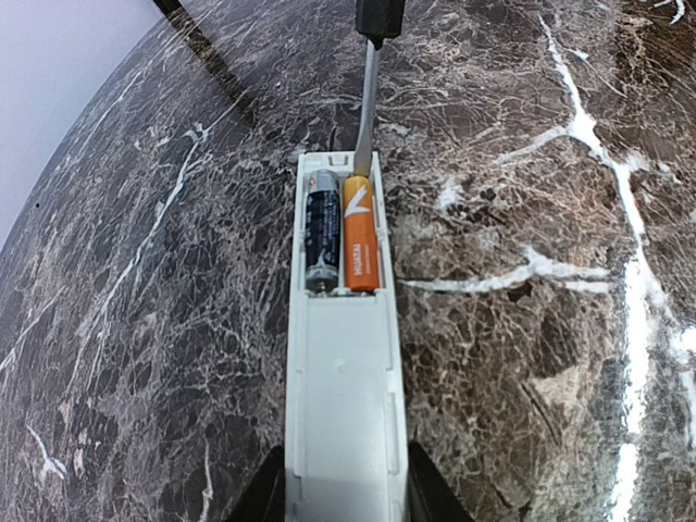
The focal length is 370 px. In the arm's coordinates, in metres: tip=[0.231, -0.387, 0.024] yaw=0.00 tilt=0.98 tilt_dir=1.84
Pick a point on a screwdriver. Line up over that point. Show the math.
Screwdriver: at (377, 16)
Spot straight below the gripper: (347, 460)
Offset right in the image ≈ 0.033 m
Offset up in the image ≈ 0.101 m
Image right, in the arm's axes = (cos(yaw), sin(yaw)) = (cos(0.00), sin(0.00)) = (1.000, 0.000)
Image up, in the arm's axes = (-sin(yaw), cos(yaw)) = (0.000, 1.000)
Move = offset right × image right + offset up × image up = 0.033 × (1.000, 0.000) + 0.101 × (0.000, 1.000) = (0.033, 0.101) m
Goal = tip + move = (0.231, -0.387) + (0.033, 0.101) = (0.264, -0.286) m
Length of the move = √(0.033² + 0.101²) = 0.106 m
Lined up before the move (within 0.02 m)? 0.106 ≥ 0.02, so no
